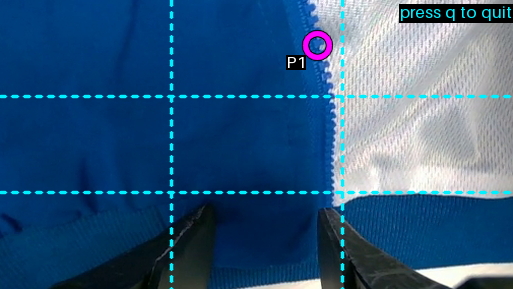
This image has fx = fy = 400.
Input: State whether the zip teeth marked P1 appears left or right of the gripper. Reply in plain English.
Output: The zip teeth marked P1 lies to the gripper's right.
